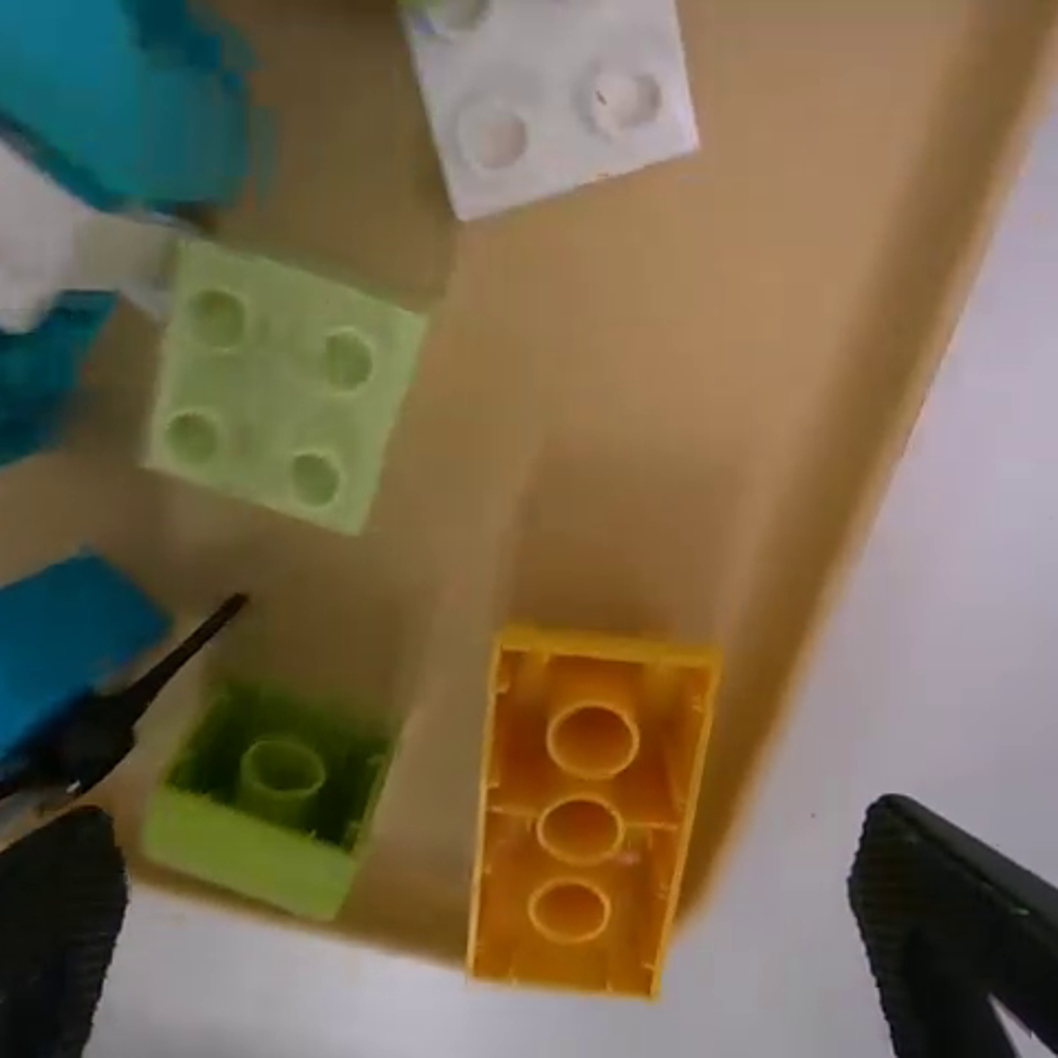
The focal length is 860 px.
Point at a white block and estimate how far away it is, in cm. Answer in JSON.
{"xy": [554, 100], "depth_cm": 10.5}
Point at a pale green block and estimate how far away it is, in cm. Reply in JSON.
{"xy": [285, 386], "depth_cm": 10.8}
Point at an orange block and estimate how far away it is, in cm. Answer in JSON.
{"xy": [583, 823], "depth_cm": 13.1}
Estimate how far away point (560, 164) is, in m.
0.108
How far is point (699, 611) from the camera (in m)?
0.136
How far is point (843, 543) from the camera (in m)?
0.124
